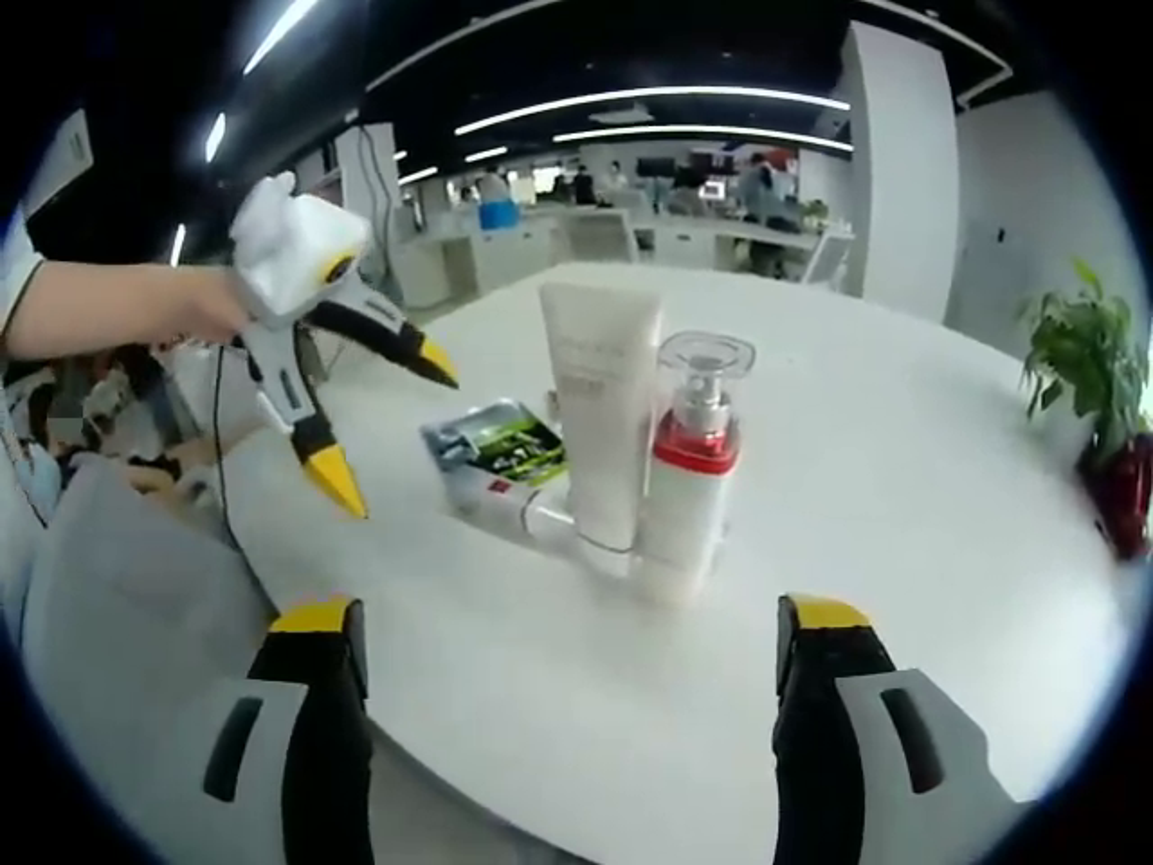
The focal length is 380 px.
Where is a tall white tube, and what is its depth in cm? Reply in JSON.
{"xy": [600, 406], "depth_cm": 17.7}
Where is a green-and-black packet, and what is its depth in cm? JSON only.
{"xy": [498, 438], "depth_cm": 39.1}
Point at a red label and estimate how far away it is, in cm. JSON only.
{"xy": [499, 485], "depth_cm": 29.3}
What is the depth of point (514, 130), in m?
3.601
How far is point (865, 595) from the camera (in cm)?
19.7
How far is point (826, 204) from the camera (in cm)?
311.5
